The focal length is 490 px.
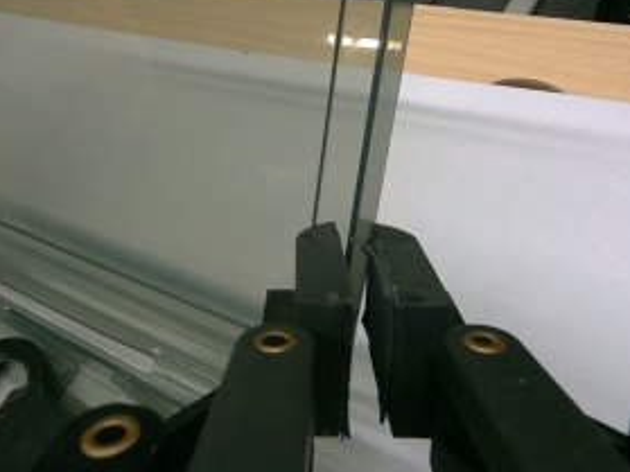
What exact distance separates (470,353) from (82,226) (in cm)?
14.1

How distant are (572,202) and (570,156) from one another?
2.3 centimetres

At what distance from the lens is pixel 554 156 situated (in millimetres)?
192

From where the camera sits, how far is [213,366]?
136mm

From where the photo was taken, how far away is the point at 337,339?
0.249ft

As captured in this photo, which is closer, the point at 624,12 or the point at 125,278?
the point at 125,278

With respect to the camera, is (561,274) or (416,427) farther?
(561,274)

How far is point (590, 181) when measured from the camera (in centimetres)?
18.2

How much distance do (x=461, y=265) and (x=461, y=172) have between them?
44 mm

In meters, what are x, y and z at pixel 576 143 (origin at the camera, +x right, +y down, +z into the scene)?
(0.103, -0.036, 0.193)

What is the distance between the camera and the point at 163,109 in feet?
0.446

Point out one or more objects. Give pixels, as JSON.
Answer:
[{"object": "lid hinge", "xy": [46, 308]}]

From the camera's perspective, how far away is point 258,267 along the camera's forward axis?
138mm

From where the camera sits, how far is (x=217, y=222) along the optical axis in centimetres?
13.7

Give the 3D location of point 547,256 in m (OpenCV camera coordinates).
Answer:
(0.079, 0.007, 0.167)

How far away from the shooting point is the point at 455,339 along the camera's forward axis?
0.070 meters

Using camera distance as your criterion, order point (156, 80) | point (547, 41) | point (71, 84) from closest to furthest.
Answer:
point (156, 80)
point (71, 84)
point (547, 41)

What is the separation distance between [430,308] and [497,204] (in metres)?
0.123
